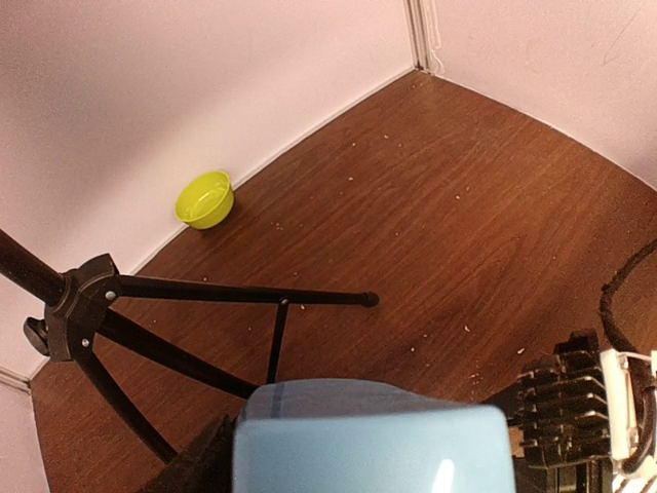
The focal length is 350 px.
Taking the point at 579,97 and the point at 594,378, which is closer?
the point at 594,378

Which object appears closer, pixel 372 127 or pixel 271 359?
pixel 271 359

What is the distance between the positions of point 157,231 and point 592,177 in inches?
29.67

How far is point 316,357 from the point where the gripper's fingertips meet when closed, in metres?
0.32

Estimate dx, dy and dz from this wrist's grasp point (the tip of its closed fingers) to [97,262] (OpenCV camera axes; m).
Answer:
(-0.140, -0.050, 0.073)

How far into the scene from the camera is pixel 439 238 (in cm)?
44.5

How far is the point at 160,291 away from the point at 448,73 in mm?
776

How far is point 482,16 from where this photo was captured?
51.4 centimetres

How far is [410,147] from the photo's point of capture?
1.814 feet

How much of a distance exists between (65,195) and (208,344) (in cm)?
34.7

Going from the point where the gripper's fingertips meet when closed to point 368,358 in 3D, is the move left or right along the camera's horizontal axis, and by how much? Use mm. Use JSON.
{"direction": "right", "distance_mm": 34}

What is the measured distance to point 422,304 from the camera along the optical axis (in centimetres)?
40.3

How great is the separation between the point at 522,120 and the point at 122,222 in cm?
73.5

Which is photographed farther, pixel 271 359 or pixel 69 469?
pixel 69 469

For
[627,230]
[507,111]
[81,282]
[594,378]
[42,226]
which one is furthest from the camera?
[507,111]

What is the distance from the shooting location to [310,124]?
65.7cm

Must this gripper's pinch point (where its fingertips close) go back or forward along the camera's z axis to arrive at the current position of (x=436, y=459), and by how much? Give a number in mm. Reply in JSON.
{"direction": "back", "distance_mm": 41}

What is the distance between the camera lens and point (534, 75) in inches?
20.45

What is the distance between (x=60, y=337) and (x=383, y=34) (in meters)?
0.75

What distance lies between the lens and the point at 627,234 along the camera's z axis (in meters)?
0.36

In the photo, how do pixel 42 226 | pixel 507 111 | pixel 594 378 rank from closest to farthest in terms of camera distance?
1. pixel 594 378
2. pixel 42 226
3. pixel 507 111

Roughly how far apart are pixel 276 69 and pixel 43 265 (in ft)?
1.75

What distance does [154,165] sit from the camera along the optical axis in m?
0.52

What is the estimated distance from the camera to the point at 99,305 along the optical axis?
0.16 metres

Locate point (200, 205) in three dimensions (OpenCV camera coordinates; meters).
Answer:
(-0.246, -0.092, 0.585)

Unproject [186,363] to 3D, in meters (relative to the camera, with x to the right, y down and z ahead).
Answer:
(-0.121, 0.085, 0.251)

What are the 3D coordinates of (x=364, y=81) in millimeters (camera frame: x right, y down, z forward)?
(59, -375, 673)
